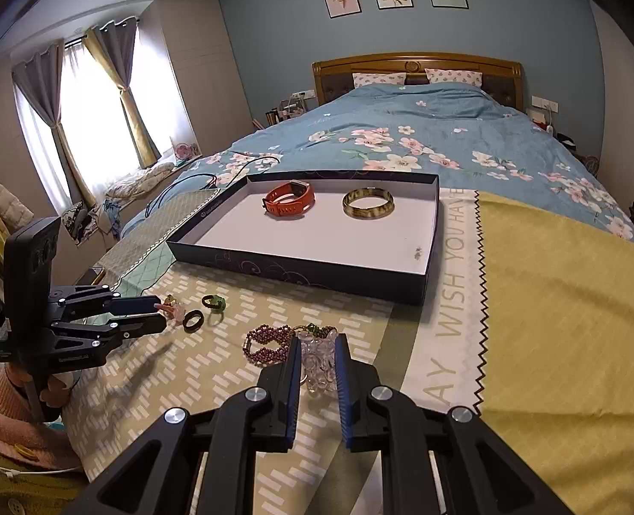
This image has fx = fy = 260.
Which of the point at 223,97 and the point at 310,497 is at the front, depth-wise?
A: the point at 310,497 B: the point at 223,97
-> A
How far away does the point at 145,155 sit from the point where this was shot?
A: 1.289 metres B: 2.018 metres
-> B
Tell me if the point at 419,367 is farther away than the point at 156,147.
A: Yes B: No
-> B
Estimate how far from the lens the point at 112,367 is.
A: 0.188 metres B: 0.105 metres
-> A
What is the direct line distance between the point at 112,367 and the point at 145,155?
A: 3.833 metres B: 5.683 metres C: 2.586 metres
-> C
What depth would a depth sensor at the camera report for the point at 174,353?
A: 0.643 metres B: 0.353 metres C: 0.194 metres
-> C
